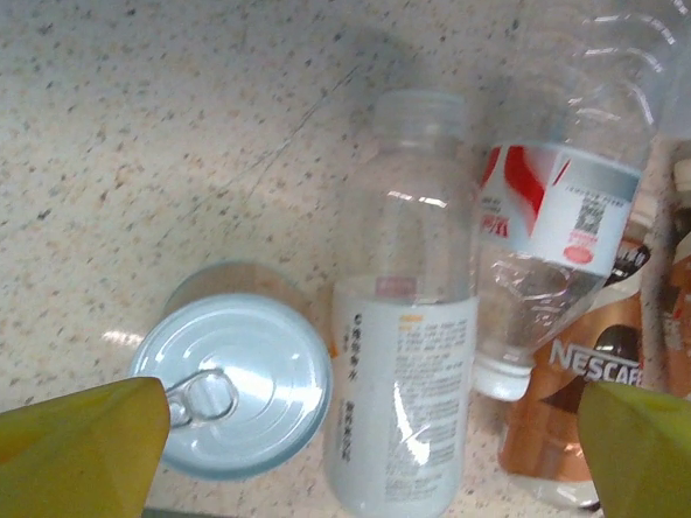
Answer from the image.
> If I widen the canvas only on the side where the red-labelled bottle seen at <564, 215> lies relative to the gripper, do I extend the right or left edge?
Right
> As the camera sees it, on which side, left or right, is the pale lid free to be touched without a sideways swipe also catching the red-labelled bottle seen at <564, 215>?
Left
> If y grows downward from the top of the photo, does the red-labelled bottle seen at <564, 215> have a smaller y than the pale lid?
Yes
